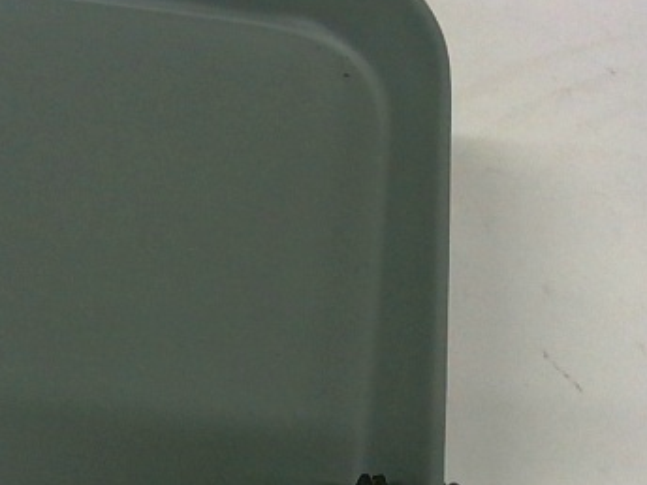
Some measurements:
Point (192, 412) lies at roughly 114 mm from the camera.
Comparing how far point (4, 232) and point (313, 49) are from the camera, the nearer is point (4, 232).
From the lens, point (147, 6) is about 156 mm away.
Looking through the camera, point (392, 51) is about 143 mm away.
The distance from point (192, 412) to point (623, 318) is 113 mm.
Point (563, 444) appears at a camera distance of 157 mm.
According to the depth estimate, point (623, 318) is 179 mm from the camera.
